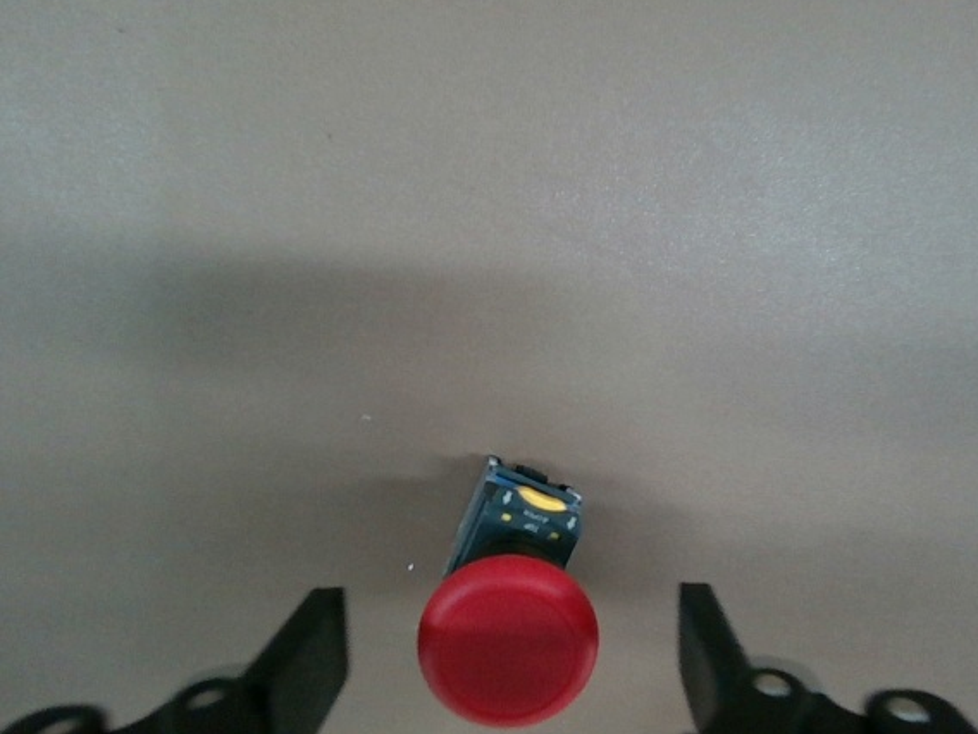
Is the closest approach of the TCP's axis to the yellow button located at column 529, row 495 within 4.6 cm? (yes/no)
yes
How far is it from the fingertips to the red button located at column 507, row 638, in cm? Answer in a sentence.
Measured at the fingertips, my distance to the red button located at column 507, row 638 is 3 cm.
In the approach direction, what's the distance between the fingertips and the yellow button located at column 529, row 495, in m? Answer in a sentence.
Looking down the gripper's axis, the fingertips are behind the yellow button located at column 529, row 495 by 0.01 m.
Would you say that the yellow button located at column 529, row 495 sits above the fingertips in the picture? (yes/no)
Yes.
